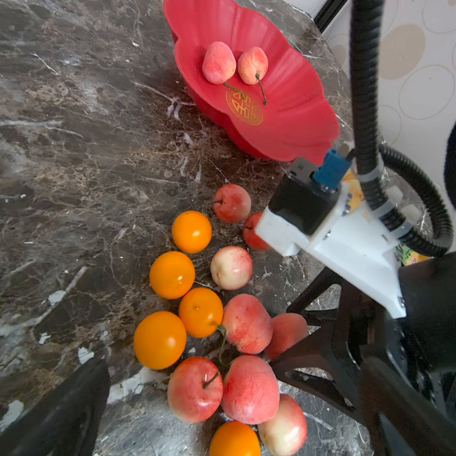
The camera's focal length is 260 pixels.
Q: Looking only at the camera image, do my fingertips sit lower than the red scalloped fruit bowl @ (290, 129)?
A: Yes.
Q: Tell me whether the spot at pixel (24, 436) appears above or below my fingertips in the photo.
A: In the photo, the spot at pixel (24, 436) is below the fingertips.
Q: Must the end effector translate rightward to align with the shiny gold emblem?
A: yes
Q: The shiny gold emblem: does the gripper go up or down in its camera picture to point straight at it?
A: Camera frame says up.
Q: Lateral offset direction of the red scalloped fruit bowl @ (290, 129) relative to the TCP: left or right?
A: Looks like right.
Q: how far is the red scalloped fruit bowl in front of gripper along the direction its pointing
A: It's 334 millimetres.
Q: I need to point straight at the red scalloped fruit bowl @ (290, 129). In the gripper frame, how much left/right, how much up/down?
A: Move the gripper 85 millimetres to the right and 39 millimetres up.
